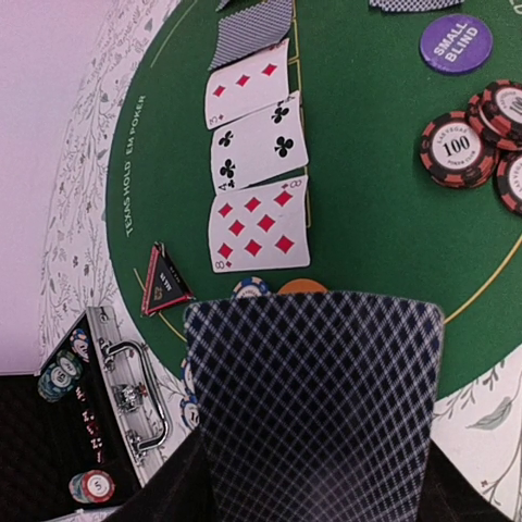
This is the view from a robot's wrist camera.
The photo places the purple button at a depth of nineteen centimetres.
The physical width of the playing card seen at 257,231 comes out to six centimetres.
